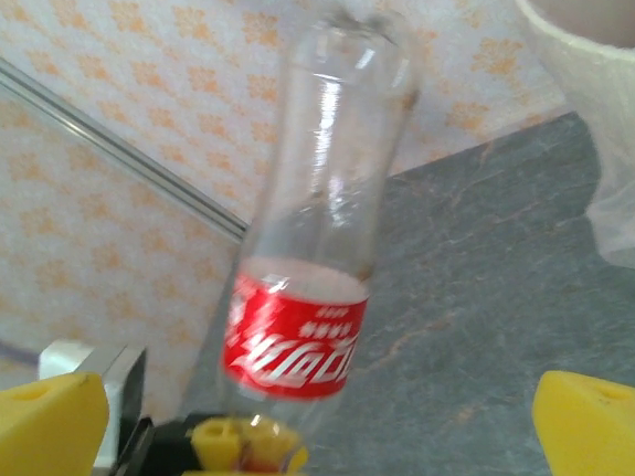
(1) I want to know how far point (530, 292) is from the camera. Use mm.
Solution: 419
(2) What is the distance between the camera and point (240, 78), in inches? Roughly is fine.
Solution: 24
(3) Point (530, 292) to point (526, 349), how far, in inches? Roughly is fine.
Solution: 2
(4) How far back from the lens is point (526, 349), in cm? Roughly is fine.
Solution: 39
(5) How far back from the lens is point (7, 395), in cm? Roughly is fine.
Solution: 8
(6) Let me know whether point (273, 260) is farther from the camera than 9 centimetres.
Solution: yes
